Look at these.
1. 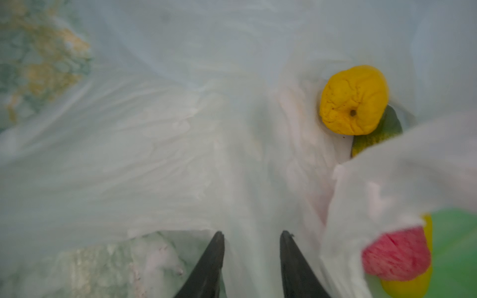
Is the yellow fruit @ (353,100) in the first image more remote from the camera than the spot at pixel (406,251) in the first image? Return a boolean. True
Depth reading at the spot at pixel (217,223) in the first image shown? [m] 0.139 m
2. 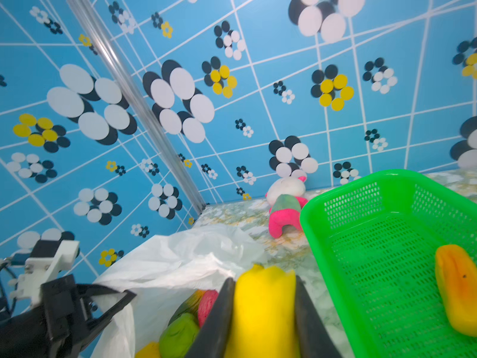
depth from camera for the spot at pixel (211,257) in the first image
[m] 0.070 m
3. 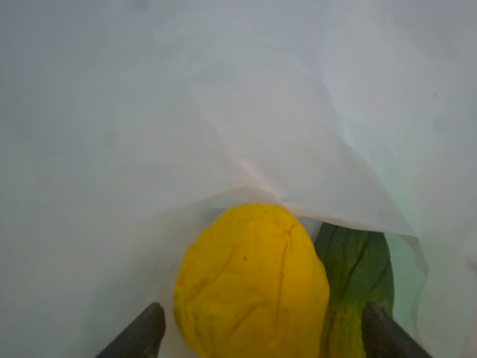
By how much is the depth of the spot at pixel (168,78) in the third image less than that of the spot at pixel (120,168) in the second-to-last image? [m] 0.492 m
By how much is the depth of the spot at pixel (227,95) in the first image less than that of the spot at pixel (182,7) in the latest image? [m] 0.060 m
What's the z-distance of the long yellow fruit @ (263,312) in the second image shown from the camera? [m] 0.075 m
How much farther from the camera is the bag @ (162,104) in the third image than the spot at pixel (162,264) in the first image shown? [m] 0.067 m
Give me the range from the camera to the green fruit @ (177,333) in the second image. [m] 0.393 m
